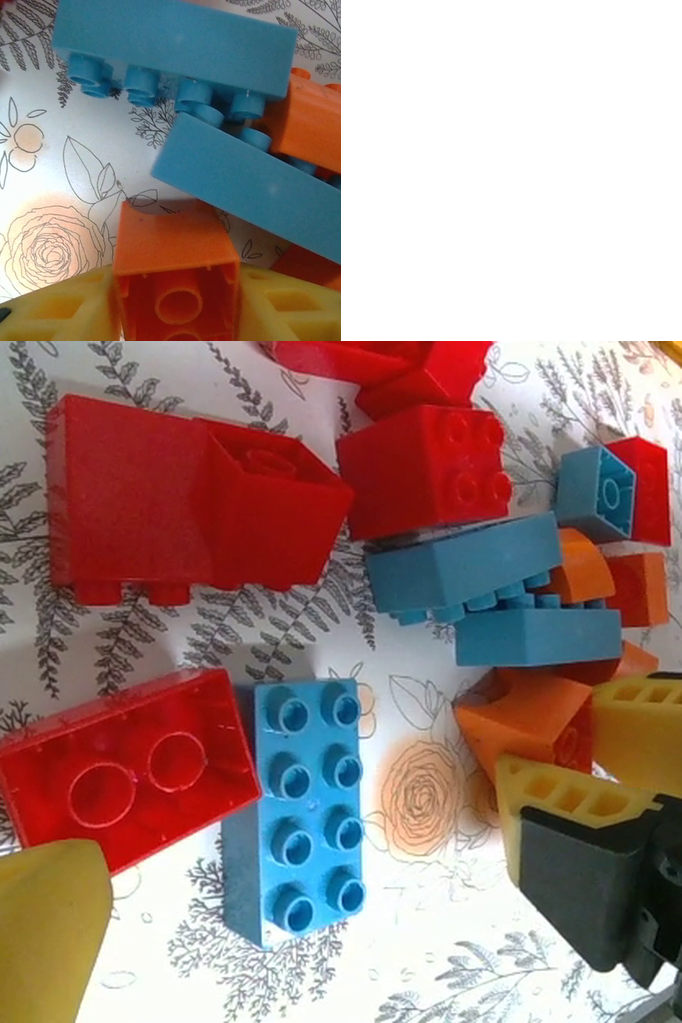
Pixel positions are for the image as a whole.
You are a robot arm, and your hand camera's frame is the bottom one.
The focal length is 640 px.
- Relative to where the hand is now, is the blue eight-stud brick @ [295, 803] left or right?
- That's left.
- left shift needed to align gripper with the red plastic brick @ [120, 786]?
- Yes.
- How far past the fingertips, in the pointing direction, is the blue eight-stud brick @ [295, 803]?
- About 5.4 cm, forward only.
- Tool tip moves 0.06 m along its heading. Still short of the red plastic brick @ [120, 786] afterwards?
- No.
